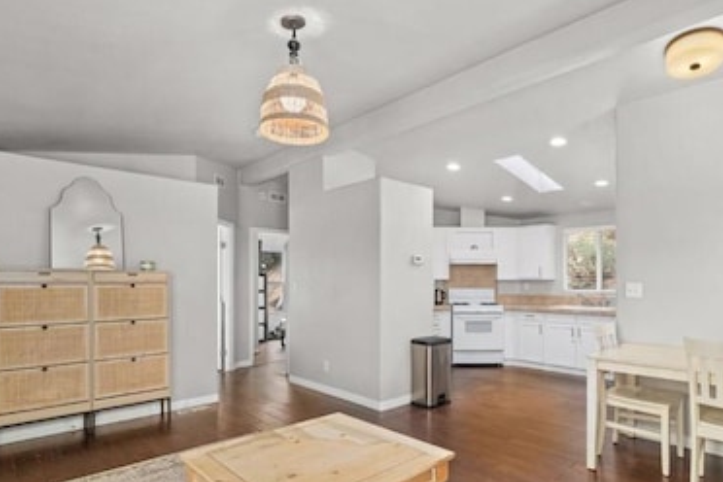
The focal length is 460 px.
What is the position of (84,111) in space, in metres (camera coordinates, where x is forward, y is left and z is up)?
(4.26, 2.24, 1.03)

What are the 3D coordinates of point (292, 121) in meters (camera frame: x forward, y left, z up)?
(2.56, 0.33, 0.61)

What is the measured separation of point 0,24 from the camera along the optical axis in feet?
9.35

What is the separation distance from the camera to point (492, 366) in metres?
6.61

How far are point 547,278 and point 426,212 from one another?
3191mm

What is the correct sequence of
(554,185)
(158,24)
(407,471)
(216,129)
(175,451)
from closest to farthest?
(407,471) < (158,24) < (175,451) < (216,129) < (554,185)

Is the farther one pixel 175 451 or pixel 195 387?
pixel 195 387

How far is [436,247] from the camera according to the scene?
7.54 m

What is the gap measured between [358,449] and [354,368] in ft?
8.68

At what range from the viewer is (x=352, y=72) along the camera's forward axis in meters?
3.57

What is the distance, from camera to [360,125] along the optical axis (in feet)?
15.1

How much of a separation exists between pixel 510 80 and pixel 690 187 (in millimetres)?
1652

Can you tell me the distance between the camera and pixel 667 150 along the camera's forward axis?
11.3 ft

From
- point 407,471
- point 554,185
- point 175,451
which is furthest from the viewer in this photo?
point 554,185

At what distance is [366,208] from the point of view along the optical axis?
484 centimetres

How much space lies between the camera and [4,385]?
12.4 feet

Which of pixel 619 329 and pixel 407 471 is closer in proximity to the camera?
pixel 407 471

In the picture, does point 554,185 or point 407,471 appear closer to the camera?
point 407,471

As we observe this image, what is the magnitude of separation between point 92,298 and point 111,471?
154 cm

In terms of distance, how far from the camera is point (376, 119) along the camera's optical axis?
4.38 meters

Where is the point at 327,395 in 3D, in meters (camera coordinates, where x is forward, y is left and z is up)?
(5.09, 0.34, -1.75)

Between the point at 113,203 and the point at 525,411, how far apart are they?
4.39 metres

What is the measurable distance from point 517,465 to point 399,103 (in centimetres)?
305
